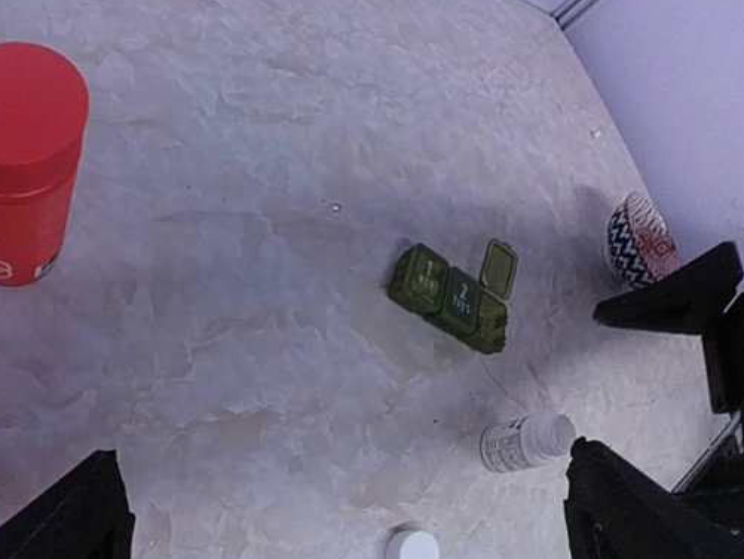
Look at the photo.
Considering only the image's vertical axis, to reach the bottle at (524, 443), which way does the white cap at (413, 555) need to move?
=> up
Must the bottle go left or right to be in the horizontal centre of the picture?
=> left
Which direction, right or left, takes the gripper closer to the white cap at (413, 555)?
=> right
